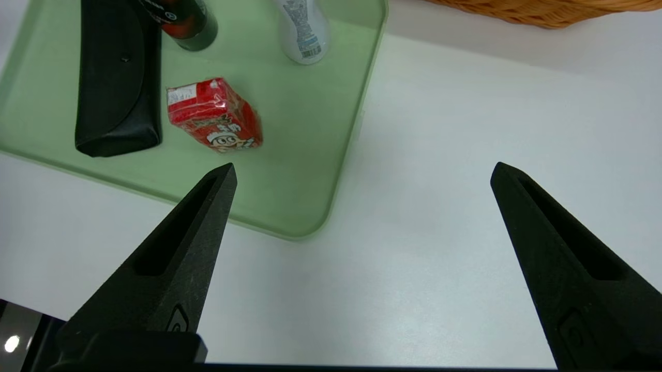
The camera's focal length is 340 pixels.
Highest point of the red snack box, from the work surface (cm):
9.3
